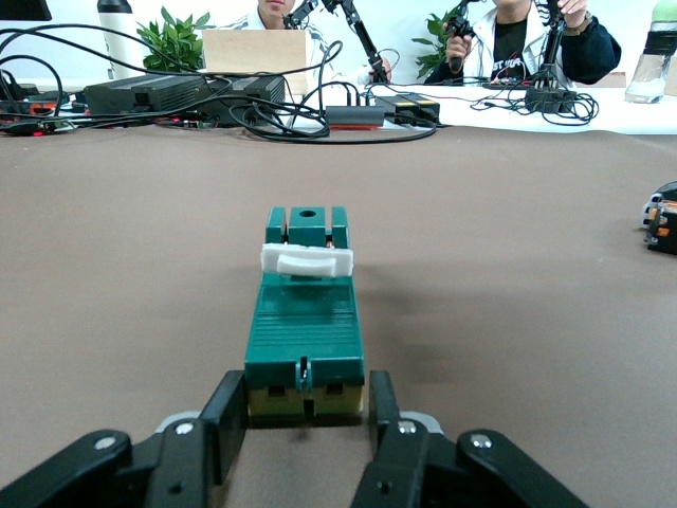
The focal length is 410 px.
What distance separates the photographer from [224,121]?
0.626 metres

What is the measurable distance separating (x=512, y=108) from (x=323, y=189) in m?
0.628

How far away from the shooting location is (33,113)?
66.4 cm

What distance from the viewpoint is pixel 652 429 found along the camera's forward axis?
0.155 m

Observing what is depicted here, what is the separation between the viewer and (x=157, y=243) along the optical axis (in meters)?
0.287

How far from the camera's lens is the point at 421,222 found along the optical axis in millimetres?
325

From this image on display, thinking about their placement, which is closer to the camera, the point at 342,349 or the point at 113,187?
the point at 342,349

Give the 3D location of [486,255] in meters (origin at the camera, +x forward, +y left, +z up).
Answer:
(0.277, -0.098, 0.002)

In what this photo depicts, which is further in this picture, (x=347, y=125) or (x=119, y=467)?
(x=347, y=125)

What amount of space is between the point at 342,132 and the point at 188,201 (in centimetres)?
31.3

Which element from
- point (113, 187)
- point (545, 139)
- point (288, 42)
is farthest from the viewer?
point (288, 42)

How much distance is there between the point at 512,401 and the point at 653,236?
20.1 centimetres

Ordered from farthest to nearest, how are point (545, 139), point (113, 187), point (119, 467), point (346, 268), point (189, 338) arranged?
point (545, 139)
point (113, 187)
point (189, 338)
point (346, 268)
point (119, 467)

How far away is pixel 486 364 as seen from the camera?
185 millimetres

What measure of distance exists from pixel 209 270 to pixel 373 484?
197 mm

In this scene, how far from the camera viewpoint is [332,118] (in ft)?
2.102

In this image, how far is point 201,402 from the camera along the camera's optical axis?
6.51 inches

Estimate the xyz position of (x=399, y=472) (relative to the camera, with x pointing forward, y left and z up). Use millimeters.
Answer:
(90, -13, -47)

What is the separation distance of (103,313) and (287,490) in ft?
0.474

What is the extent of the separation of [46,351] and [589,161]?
0.547 meters

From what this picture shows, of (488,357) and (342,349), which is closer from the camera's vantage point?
(342,349)

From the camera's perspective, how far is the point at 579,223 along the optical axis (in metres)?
0.324

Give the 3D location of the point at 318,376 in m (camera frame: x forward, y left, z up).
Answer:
(0.148, 0.008, -0.042)
